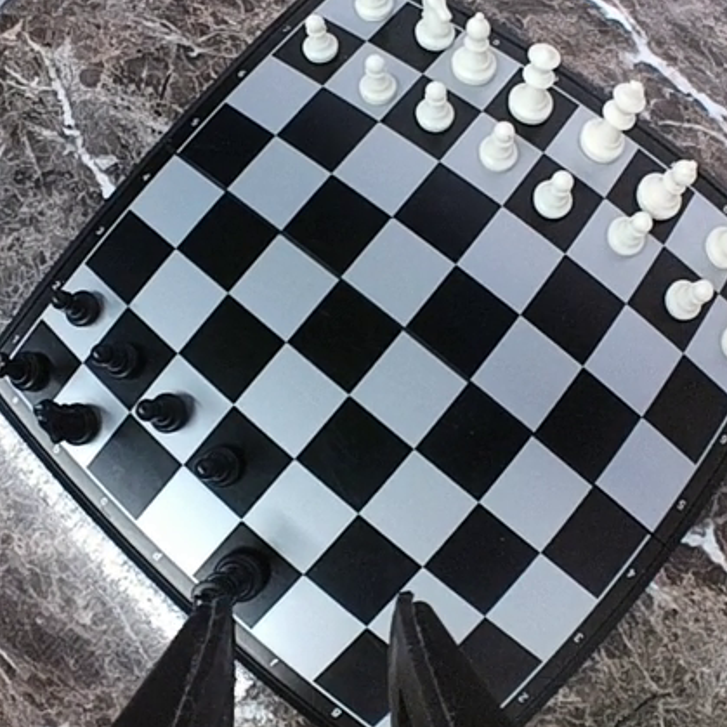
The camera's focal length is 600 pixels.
Identify whether the black pawn at x=165, y=412 is left or right of the gripper in the image. Reply in plain English.
=> In this image, the black pawn at x=165, y=412 sits on the gripper's left.
In order to align with the board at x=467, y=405, should the arm translate left or right? Reply in plain English.
=> The board lies to the gripper's right.
how far ahead along the gripper direction is the board
Reply in plain English.
=> For the fingertips to be even with the board, the arm must advance 4.7 inches.
Approach-axis distance from fingertips to the black pawn at x=165, y=412, please. Reply in plain English.
=> Along the tool axis, the black pawn at x=165, y=412 sits beyond the tool tip by 4.8 inches.
